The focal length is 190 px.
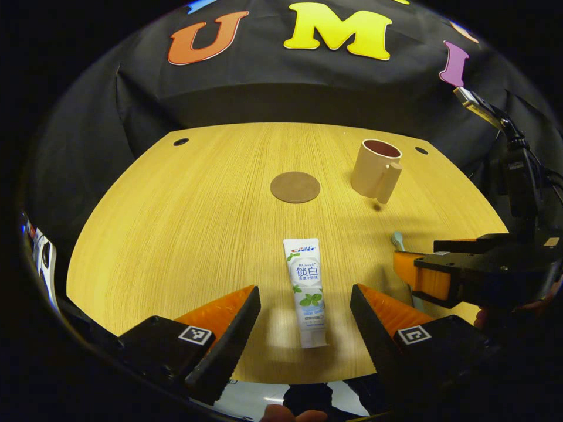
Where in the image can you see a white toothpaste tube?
[305,290]

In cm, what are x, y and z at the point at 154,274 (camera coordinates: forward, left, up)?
(20.9, 18.6, -9.8)

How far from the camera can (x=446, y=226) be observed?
262 mm

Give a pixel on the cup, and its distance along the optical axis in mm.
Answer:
(376,168), 266 mm

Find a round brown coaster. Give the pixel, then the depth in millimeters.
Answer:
(295, 187), 332 millimeters

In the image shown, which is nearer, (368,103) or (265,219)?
(265,219)

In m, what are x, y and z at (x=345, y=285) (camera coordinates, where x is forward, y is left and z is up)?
(0.202, -0.075, -0.104)

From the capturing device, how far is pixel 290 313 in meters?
0.182

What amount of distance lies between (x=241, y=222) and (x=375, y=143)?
0.281 meters

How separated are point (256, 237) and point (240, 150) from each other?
0.289 metres

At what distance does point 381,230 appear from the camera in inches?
10.23

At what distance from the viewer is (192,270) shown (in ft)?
0.719

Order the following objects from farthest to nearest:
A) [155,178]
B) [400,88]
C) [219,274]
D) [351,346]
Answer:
[400,88] → [155,178] → [219,274] → [351,346]

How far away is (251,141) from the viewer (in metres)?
0.477

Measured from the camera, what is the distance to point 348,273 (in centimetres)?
21.3

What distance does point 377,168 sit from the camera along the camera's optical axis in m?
0.265

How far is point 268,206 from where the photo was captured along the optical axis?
11.89 inches

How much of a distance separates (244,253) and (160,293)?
5.50 inches

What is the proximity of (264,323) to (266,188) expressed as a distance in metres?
0.245

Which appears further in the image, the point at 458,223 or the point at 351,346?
the point at 458,223
